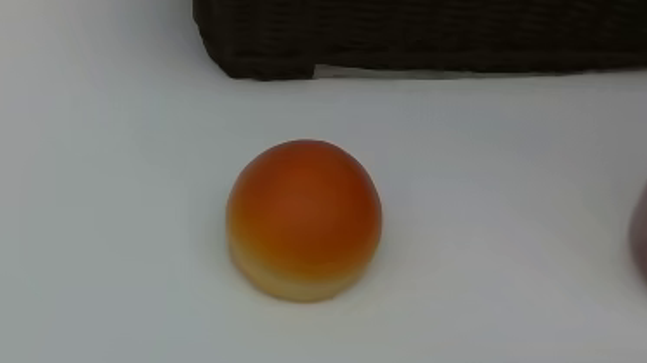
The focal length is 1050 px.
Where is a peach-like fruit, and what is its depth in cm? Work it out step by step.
Location: (304, 217)
Opposite edges: (303, 141), (303, 303)
Size in pixels = 303 - 141 = 162 px
True size ≈ 6.8 cm
Depth = focal length × true size / size in pixels = 1050 × 6.8 / 162 = 44.1 cm
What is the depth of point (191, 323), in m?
0.445
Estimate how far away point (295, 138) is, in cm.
50.8
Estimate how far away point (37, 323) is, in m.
0.445
